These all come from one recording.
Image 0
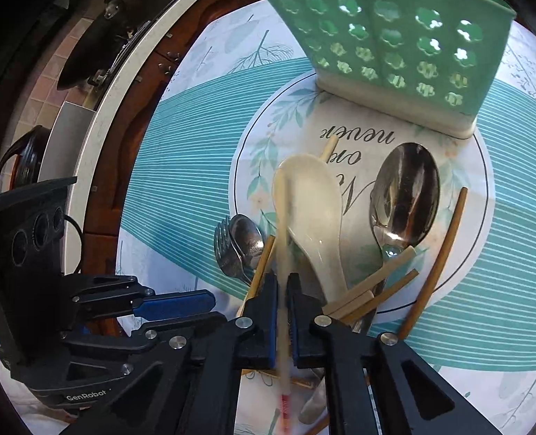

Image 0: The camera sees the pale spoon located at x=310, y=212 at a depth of 11.7 cm.
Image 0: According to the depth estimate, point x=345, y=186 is 11.1 cm from the camera.
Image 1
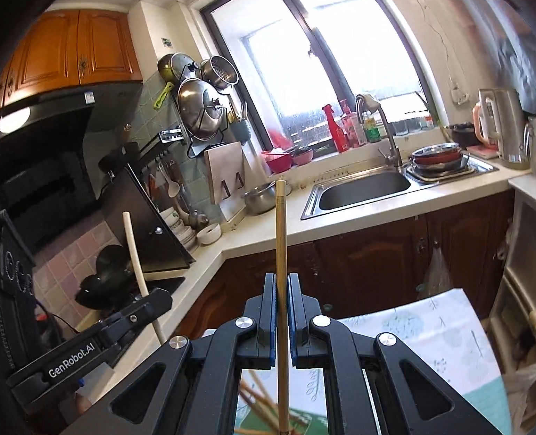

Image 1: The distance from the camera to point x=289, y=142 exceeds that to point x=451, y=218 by 77.6 cm.
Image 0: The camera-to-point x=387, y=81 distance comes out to 8.2 cm.
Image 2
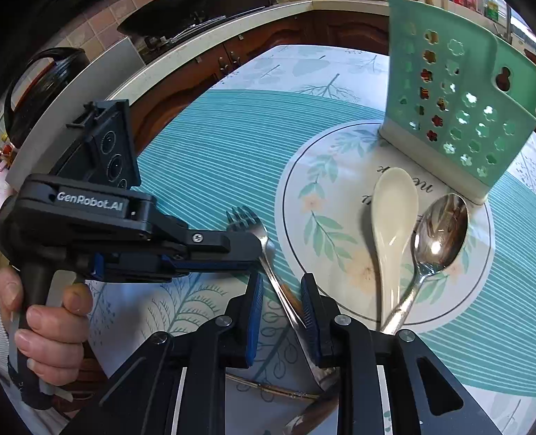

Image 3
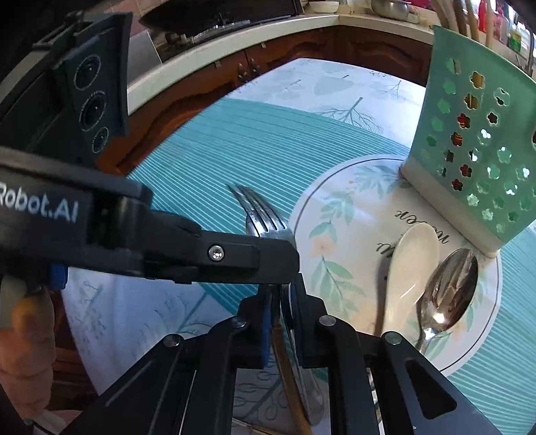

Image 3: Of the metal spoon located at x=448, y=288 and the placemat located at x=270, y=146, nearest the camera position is the metal spoon.
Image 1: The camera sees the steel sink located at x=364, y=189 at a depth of 90.2 cm.
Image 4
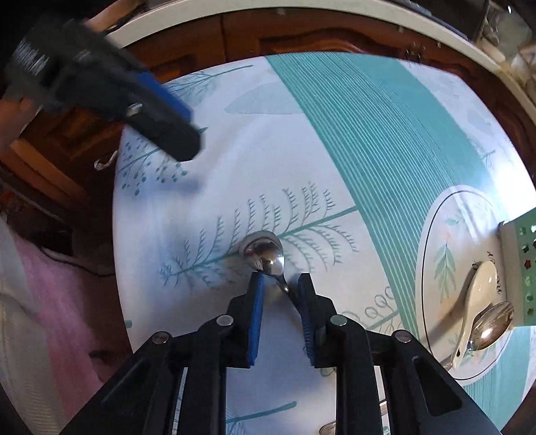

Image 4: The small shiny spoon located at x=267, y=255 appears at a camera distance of 11.3 cm.
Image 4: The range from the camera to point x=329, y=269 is 11.6 cm.
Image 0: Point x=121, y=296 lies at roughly 11.8 cm from the camera.
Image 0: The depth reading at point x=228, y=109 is 17.7 cm.
